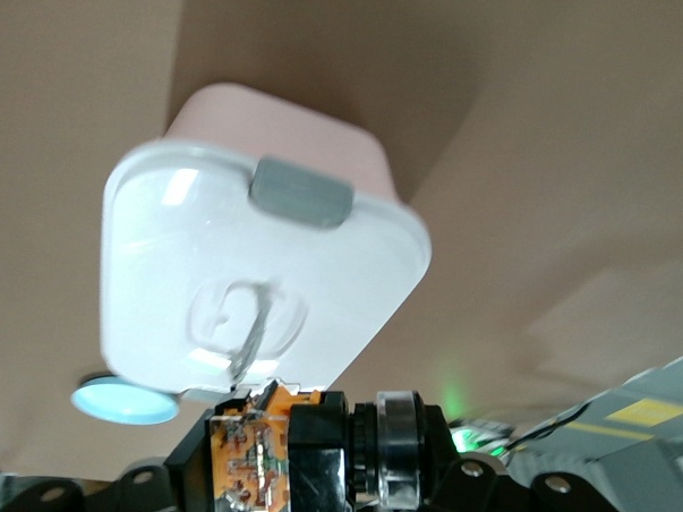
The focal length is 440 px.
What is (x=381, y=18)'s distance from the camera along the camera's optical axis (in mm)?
348

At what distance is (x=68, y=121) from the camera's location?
413 mm

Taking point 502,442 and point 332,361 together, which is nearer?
point 332,361

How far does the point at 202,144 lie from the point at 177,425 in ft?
2.855

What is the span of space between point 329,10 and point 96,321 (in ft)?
1.826

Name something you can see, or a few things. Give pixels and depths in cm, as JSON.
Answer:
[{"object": "box", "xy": [258, 279], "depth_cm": 34.4}]

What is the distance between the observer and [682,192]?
48.0 centimetres

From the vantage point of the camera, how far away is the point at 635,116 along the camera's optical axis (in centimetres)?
41.0

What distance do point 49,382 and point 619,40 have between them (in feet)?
3.214

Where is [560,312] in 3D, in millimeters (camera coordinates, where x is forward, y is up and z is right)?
(655, -85, 332)

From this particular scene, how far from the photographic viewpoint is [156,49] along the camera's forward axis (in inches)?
14.34

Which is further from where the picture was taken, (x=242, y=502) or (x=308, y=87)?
(x=308, y=87)

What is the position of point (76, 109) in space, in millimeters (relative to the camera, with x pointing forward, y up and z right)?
(403, 134, -242)

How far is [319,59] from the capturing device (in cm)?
37.2

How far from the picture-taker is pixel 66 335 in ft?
2.253

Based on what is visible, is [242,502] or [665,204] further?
[665,204]

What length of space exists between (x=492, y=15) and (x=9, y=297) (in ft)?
2.247

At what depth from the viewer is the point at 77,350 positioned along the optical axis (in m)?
0.720
